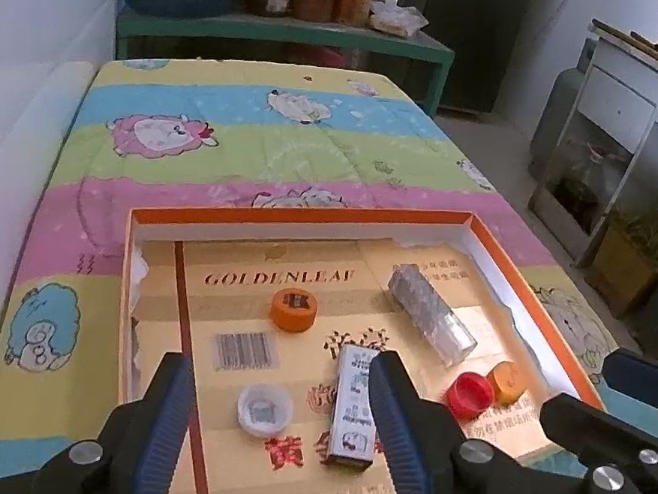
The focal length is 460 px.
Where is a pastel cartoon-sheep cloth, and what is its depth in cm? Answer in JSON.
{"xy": [259, 139], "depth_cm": 50.9}
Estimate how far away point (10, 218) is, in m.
0.310
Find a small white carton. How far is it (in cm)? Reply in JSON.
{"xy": [354, 407], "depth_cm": 24.9}
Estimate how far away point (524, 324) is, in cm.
32.8
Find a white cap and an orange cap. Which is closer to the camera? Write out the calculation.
White cap: pixel (265, 409), depth ≈ 24.8 cm
Orange cap: pixel (293, 309), depth ≈ 29.1 cm
Comparison: 24.8 < 29.1
Closer: white cap
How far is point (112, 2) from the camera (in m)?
0.763
